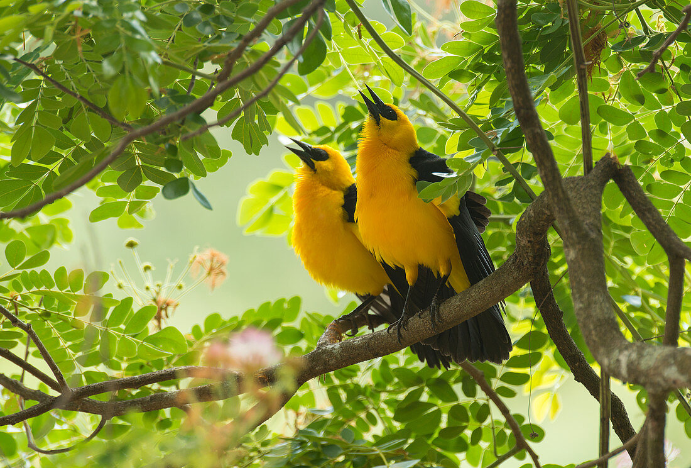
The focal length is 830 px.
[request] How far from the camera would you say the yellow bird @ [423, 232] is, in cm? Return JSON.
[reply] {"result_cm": 57.3}
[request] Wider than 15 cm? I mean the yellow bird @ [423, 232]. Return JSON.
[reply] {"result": false}
